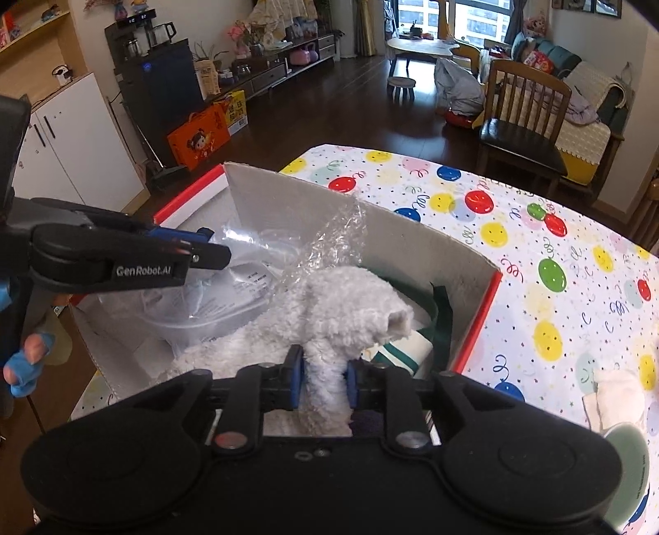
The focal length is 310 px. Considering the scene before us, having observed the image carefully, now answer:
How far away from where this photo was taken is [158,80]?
142.2 centimetres

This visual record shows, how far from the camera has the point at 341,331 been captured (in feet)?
0.393

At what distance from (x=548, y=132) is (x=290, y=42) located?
2.722 meters

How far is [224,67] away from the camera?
2.164 metres

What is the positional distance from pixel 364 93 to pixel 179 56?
1.755 m

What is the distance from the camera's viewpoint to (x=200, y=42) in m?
1.841

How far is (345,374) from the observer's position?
0.118 metres

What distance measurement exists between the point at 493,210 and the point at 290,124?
2202 mm

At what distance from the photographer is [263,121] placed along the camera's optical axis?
2.274m

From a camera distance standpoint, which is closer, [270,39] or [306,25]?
[270,39]

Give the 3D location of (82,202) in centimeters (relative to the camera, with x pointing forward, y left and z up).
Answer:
(130.8, 136.2, 45.1)

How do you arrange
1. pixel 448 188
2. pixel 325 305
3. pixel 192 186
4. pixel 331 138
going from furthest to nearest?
pixel 331 138
pixel 448 188
pixel 192 186
pixel 325 305

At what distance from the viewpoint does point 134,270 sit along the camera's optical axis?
121 millimetres

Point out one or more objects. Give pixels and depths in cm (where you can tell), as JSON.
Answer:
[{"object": "cardboard box", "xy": [395, 243], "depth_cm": 23.7}, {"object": "white fleecy cloth", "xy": [341, 304]}]

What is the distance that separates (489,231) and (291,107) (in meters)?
2.606

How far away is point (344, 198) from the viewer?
239 mm

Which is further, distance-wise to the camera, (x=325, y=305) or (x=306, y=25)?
(x=306, y=25)

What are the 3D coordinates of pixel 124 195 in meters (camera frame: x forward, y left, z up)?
(1.577, 1.240, 0.542)
